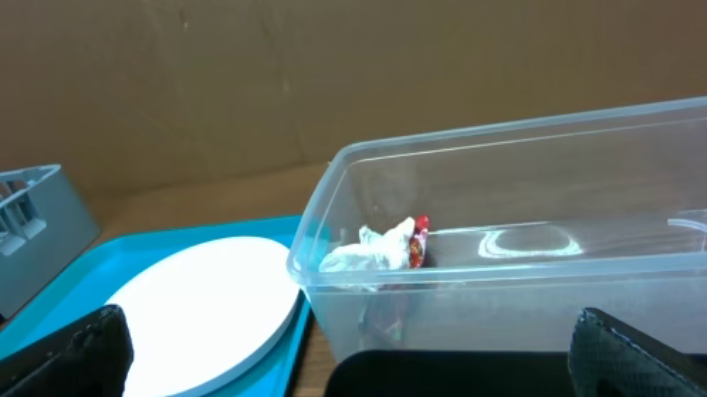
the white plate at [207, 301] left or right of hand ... Left.
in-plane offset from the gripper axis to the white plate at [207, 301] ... 12.8 cm left and 21.5 cm down.
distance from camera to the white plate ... 41.5 cm.
